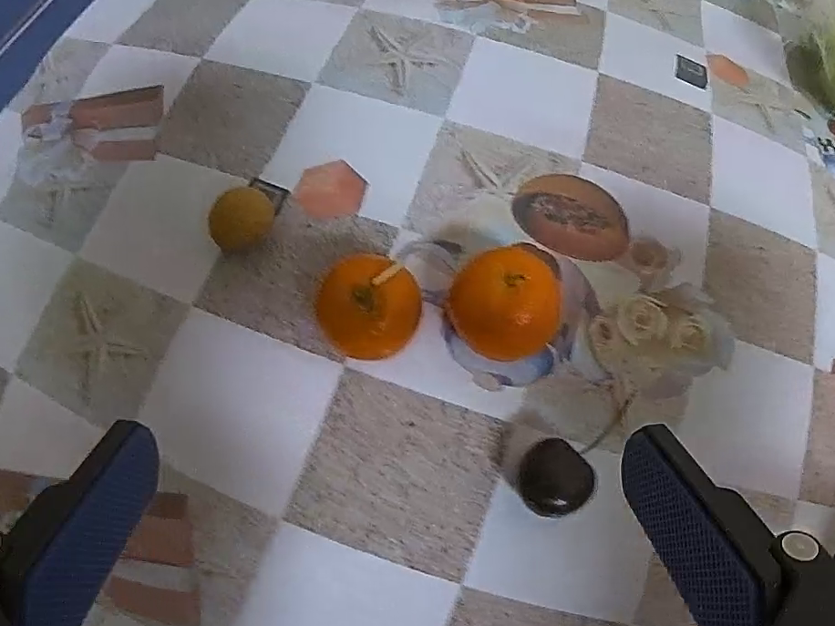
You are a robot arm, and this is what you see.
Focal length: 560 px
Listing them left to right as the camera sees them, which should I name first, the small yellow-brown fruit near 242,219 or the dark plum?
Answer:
The small yellow-brown fruit
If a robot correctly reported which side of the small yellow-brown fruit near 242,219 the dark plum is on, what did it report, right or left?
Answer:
Right
